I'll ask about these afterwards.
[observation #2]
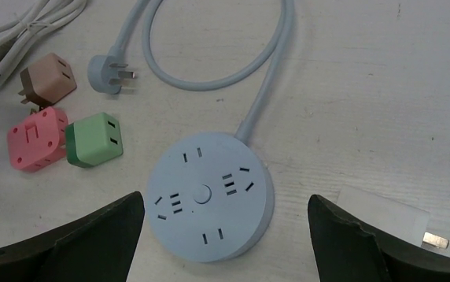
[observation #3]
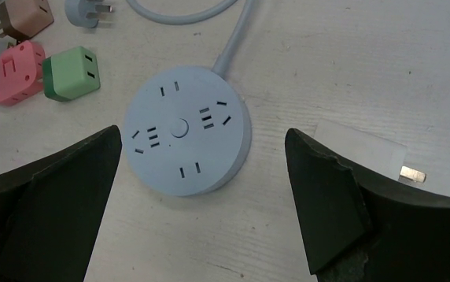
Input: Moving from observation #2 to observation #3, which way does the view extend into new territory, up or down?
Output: Down
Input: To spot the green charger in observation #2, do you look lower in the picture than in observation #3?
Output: Yes
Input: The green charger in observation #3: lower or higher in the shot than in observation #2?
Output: Higher
